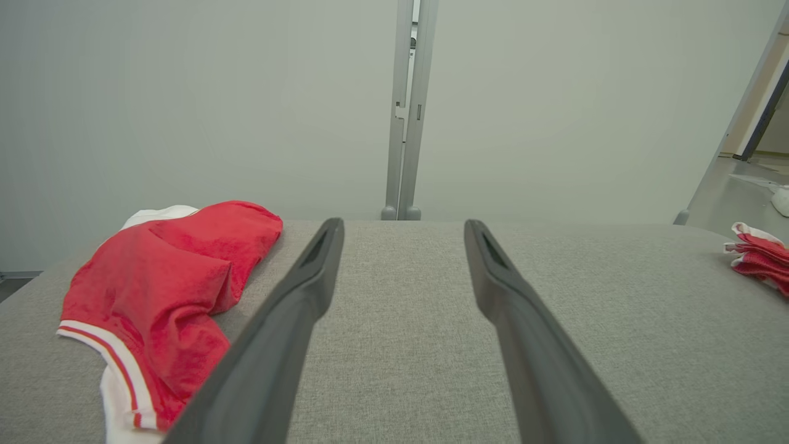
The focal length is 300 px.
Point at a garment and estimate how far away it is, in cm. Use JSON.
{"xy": [163, 276], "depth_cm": 20.8}
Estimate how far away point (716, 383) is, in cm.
23.6
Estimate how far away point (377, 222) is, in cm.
46.5
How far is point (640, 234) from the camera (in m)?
0.50
